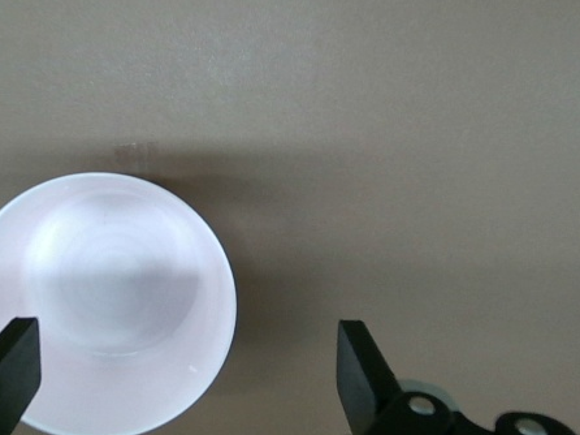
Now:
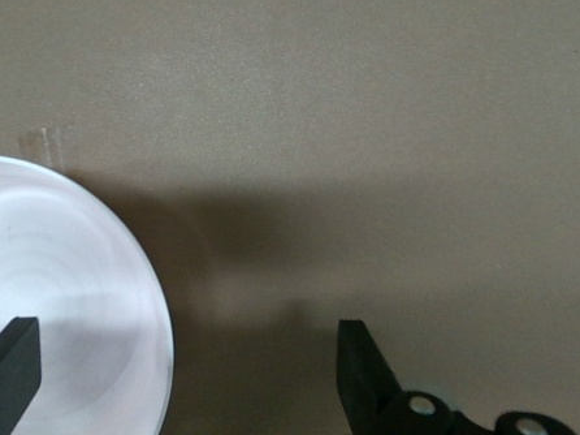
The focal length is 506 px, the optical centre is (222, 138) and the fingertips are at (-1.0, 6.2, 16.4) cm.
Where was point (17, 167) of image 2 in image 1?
[114, 179]
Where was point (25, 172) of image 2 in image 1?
[119, 181]
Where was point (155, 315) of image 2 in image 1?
[214, 275]
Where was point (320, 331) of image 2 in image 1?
[330, 279]
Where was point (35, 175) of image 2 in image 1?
[127, 183]
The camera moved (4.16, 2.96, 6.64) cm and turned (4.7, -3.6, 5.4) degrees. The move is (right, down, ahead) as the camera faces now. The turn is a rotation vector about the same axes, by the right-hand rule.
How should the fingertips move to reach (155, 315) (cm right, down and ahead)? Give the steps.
Match in image 1: (214, 275)
Lens distortion: small
Without the rotation = (214, 275) rotated by (-4.7, 3.6, -5.4) degrees = (261, 320)
Parallax in x = 261 - 155 = 106 px
Pixels from centre = 261 - 222 = 39 px
Depth = (focal length × move right - pixels from centre × move ahead) / parallax = (506 × 4.16 - 39 × 6.64) / 106 = (2104.96 - 258.96) / 106 = 1846 / 106 = 17.4 cm
Right of the camera = (x - centre x) × depth / focal length = (155 - 222) × 17.4 / 506 = -2.3 cm
Down from the camera = (y - centre y) × depth / focal length = (315 - 138) × 17.4 / 506 = 6.1 cm
Offset = (right, down, depth) - fingertips = (-2.3, 6.1, 17.4) - (-1.0, 6.2, 16.4) = (-1.3, -0.1, 1.0) cm
Would closing now pinch that exact spot? maybe
